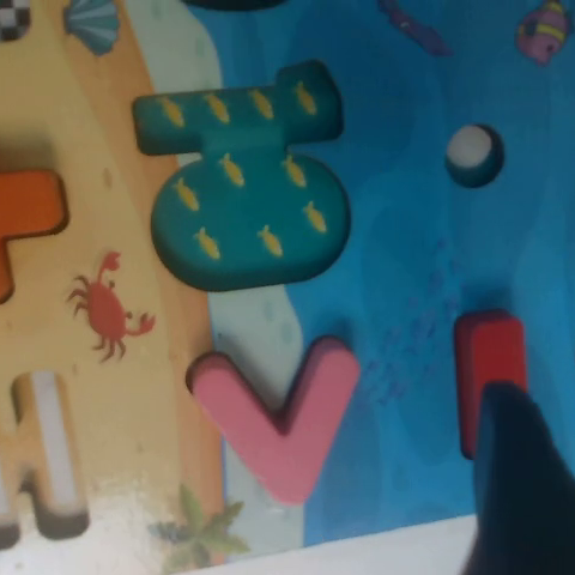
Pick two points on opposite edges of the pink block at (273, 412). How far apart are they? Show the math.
Real span ~ 3.2 cm
Edges: (232, 446), (350, 353)
Apparent span = sqrt((350 - 232)**2 + (446 - 353)**2) = 150 px
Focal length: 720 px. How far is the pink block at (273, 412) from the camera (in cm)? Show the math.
Depth = focal length * real span / apparent span = 720 * 3.2 / 150 = 15.4 cm
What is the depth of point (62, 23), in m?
0.139
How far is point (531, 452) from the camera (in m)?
0.086
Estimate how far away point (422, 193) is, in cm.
16.1
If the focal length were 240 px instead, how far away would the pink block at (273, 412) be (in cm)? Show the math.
Depth = focal length * real span / apparent span = 240 * 3.2 / 150 = 5.1 cm
